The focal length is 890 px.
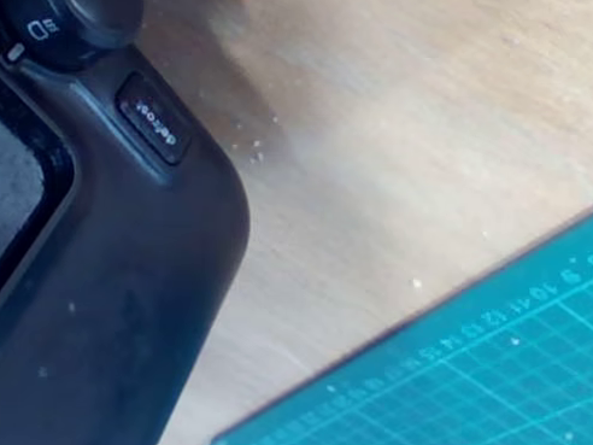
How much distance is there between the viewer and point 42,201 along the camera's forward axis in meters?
0.250

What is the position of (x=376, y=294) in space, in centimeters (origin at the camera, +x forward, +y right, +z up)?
(40.2, 3.6, -3.2)

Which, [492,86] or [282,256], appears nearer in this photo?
[492,86]

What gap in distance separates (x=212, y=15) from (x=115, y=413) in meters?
0.140

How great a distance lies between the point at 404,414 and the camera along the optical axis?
1.514 ft

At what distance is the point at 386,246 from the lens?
37.7 centimetres

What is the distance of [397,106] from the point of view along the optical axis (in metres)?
0.321

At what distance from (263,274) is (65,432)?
0.180 meters

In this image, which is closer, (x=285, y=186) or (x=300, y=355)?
(x=285, y=186)

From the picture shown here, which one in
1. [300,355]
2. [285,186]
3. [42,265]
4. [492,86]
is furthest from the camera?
[300,355]

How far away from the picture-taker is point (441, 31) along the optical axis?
292 mm

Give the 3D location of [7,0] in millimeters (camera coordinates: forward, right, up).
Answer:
(244, -76, 58)

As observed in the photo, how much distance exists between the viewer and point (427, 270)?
1.246 ft

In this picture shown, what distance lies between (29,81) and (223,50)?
9.2 centimetres

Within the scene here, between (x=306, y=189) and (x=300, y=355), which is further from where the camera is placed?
(x=300, y=355)

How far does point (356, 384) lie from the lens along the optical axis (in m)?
0.457

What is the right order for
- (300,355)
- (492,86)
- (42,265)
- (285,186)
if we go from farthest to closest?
(300,355) > (285,186) > (492,86) > (42,265)

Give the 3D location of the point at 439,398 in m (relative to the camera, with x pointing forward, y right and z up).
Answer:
(0.443, 0.070, -0.087)

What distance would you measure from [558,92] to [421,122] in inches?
2.01

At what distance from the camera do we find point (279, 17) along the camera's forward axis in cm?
30.9

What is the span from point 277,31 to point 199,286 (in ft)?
0.302

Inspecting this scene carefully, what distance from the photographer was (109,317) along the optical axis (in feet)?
0.854
